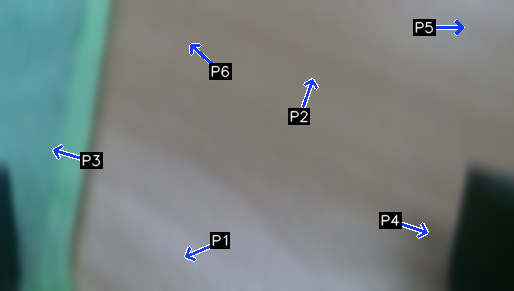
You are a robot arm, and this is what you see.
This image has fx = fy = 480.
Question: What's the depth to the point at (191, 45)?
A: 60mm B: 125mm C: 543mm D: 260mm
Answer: B: 125mm

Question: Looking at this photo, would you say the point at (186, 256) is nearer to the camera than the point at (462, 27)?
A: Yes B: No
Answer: A: Yes

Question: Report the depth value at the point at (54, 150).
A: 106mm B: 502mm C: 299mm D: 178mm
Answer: A: 106mm

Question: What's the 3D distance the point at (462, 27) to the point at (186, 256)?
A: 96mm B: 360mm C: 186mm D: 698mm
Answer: A: 96mm

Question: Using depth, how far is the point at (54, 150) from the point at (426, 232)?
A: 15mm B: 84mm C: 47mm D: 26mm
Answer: B: 84mm

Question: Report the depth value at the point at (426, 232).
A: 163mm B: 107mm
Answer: B: 107mm

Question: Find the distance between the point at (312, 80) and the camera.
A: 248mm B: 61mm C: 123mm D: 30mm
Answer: C: 123mm

